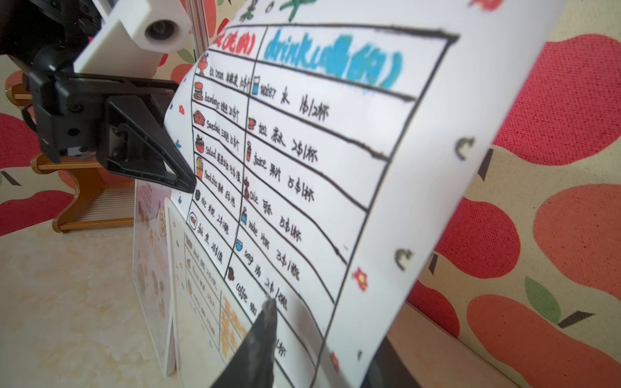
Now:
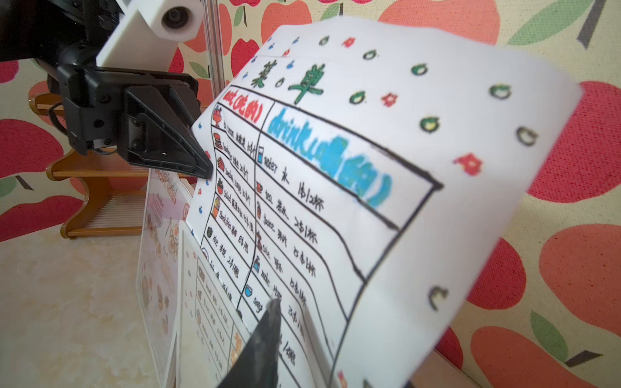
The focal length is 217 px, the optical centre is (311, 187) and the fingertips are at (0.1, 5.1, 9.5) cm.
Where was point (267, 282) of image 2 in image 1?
[255, 232]
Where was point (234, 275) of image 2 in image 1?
[224, 232]
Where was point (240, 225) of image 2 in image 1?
[226, 179]
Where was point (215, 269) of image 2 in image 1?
[204, 231]
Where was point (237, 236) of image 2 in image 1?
[223, 192]
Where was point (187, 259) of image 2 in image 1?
[174, 229]
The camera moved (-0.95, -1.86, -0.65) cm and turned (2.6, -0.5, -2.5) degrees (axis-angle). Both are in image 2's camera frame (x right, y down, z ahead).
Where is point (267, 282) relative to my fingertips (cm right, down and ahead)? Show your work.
In image 1: (255, 232)
Lens distortion: small, but non-square pixels can throw off triangulation
Depth ≈ 13.2 cm
Right of the camera ≈ -2.7 cm
Down from the camera ≈ 5.4 cm
Offset = (right, down, depth) − fingertips = (-2.7, 5.4, 13.2) − (0.1, 5.1, 9.5) = (-2.8, 0.3, 3.7) cm
Is that point where the fingertips would close? no
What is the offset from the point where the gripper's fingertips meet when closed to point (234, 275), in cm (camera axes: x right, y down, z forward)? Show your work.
In image 1: (224, 232)
Lens distortion: small, but non-square pixels can throw off triangulation
Depth ≈ 16.0 cm
Right of the camera ≈ -5.7 cm
Down from the camera ≈ 6.1 cm
Offset = (right, down, depth) − fingertips = (-5.7, 6.1, 16.0) − (0.1, 5.1, 9.5) = (-5.8, 1.0, 6.5) cm
Is that point where the fingertips would close? no
